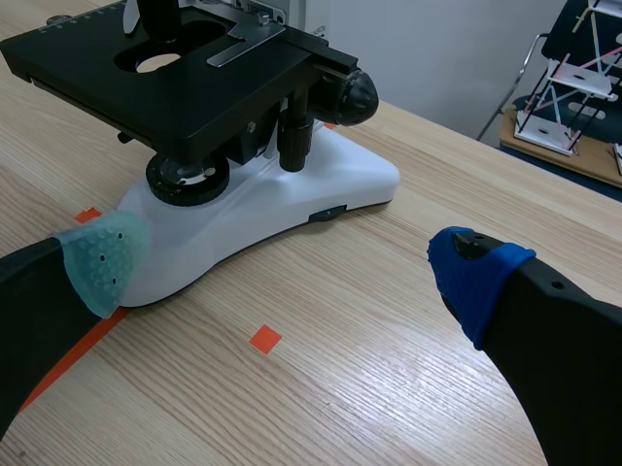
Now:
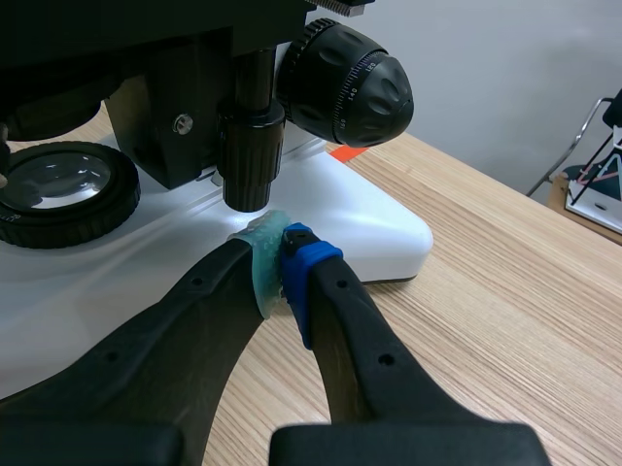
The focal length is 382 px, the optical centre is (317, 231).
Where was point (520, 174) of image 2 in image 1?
[477, 110]
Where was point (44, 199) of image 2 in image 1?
[183, 179]
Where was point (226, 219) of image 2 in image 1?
[278, 178]
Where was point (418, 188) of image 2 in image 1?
[387, 140]
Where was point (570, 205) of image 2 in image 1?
[518, 133]
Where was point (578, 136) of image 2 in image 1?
[521, 70]
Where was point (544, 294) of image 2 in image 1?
[475, 202]
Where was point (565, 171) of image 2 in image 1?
[513, 103]
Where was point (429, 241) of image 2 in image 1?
[398, 177]
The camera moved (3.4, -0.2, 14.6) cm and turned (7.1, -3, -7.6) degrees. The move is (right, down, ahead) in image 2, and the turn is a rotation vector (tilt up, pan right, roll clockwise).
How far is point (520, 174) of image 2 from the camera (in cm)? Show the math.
In image 1: (477, 110)
Lens distortion: small
Without the rotation = (477, 110) rotated by (-7.1, 3, 7.6) degrees = (508, 181)
Shift in x = 508 − 520 = -12 px
Pixels from centre = 508 − 317 = 191 px
Depth = (focal length × move right − pixels from centre × move ahead) / shift = (382 × 3.4 − 191 × 14.6) / (-12) = (1298.8 − 2788.6) / (-12) = -1489.8 / (-12) = 124.1 cm
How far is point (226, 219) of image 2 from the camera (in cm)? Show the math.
In image 1: (278, 178)
Lens distortion: small
Without the rotation = (278, 178) rotated by (-7.1, 3, 7.6) degrees = (303, 222)
Shift in x = 303 − 226 = 77 px
Pixels from centre = 303 − 317 = -14 px
Depth = (focal length × move right − pixels from centre × move ahead) / shift = (382 × 3.4 − (-14) × 14.6) / 77 = (1298.8 − (-204.4)) / 77 = 1503.2 / 77 = 19.5 cm
